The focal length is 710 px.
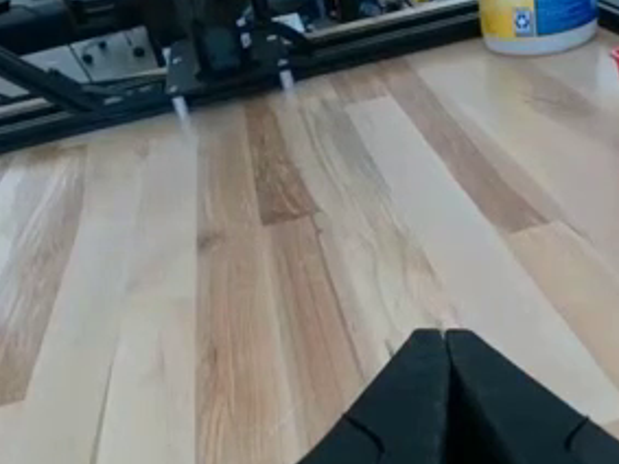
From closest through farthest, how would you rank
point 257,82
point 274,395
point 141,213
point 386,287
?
point 274,395
point 386,287
point 141,213
point 257,82

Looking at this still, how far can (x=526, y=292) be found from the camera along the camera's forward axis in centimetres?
35.1

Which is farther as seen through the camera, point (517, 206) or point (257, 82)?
point (257, 82)

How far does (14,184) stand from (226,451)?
16.57 inches

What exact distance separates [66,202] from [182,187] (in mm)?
98

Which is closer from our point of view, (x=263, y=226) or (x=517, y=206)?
(x=517, y=206)

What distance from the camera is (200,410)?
0.33 m

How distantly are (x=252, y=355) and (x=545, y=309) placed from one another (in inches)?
5.75

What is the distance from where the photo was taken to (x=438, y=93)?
612mm

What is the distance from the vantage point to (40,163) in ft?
2.21

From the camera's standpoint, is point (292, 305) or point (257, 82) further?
point (257, 82)

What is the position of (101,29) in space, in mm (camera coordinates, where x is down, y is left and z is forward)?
(-152, 154, 548)

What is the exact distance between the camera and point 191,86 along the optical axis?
713 mm

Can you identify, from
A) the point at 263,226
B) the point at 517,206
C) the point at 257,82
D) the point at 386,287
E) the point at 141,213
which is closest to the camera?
the point at 386,287

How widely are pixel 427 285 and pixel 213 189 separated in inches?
8.74

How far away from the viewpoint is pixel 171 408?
33.7 cm

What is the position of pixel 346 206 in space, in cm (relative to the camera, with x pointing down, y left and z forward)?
(-1.7, -2.6, 47.0)

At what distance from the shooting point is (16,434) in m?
0.35

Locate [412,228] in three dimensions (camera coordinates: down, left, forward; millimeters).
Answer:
(-2, -63, 429)

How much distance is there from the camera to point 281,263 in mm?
427

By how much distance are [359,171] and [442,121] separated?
9.5cm

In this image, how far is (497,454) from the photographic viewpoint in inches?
2.73

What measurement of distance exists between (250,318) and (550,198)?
0.639 feet
